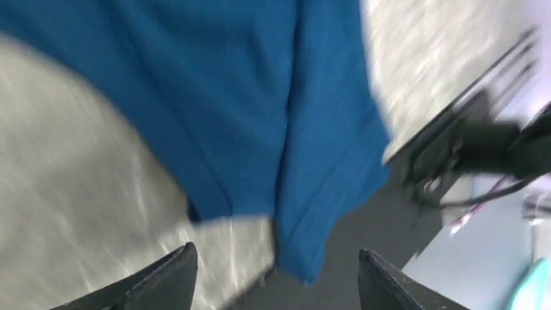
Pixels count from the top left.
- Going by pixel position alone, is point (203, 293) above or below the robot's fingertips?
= below
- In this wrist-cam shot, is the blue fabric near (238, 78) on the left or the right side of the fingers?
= left
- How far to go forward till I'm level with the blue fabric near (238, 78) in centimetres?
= 11.1
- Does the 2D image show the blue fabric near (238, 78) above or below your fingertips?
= above
